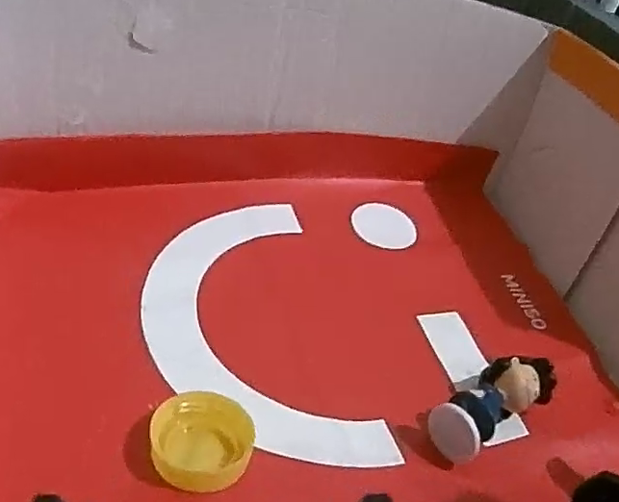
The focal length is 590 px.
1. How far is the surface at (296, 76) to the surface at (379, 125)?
~52 mm.
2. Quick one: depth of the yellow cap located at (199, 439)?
~162 mm.
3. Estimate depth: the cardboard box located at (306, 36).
~249 mm.
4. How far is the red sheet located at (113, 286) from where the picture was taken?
~213 mm.
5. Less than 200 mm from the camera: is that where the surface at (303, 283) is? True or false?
False.
